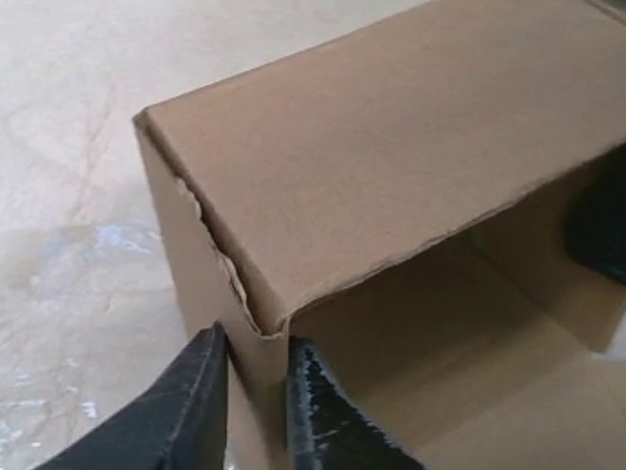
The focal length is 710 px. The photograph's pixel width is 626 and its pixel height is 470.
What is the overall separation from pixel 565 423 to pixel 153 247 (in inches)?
5.60

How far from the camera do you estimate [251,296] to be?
0.124 metres

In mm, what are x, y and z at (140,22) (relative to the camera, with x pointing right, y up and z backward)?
(-68, 83, -275)

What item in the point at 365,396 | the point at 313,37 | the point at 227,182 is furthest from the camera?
the point at 313,37

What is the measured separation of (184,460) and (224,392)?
0.128ft

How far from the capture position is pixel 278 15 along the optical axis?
0.283 metres

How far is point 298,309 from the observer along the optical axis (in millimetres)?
117

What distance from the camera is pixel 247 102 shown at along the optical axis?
0.146 meters

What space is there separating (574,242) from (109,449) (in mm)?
142

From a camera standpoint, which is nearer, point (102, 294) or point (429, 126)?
point (429, 126)

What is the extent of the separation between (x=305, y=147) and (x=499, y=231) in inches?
4.09

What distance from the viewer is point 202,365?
0.402 ft

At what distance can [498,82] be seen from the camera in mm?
148

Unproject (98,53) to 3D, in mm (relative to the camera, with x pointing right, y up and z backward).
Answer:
(-81, 69, -267)

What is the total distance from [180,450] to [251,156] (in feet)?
0.198

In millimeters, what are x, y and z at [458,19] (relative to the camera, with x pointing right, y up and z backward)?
(33, 49, -161)

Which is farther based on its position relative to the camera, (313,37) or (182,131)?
(313,37)

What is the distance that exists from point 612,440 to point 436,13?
13.8 centimetres

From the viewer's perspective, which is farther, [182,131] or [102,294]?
[102,294]

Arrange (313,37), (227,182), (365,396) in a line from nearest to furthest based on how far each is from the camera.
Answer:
(227,182) < (365,396) < (313,37)

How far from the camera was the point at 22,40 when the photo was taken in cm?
26.6

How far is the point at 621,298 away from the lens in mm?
199

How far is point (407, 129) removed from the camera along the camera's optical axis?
0.140 meters
